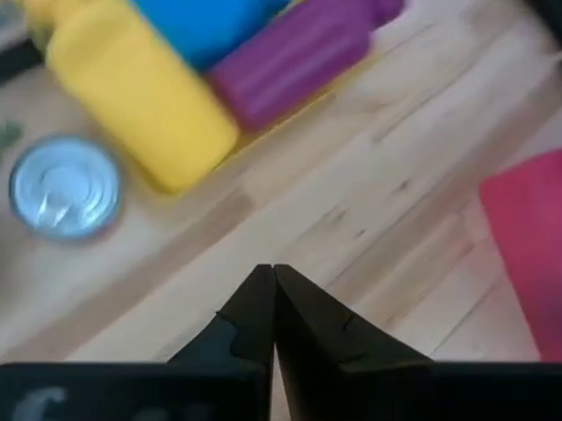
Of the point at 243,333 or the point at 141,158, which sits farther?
the point at 141,158

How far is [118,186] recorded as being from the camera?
310mm

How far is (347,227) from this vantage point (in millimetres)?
405

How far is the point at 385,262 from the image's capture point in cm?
41.1

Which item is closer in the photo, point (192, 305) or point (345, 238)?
point (192, 305)

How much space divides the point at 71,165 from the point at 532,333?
19.35 inches

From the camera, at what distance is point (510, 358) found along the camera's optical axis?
436mm

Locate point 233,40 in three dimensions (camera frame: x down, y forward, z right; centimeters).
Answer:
(-15.2, 35.0, -4.3)

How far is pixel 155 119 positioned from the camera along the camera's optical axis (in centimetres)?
26.5

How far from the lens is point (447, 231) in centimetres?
44.2

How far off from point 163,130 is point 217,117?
0.135 ft

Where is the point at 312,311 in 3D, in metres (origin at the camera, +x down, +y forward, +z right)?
(0.019, 0.077, 0.006)

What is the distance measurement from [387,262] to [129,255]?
0.254 m

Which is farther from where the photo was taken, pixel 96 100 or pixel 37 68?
pixel 37 68

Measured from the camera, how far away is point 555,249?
0.397 m

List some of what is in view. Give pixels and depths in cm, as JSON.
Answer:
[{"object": "bottle", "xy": [136, 95], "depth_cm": 25.8}]

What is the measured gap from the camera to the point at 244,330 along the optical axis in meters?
0.067

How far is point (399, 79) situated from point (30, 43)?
0.378 metres
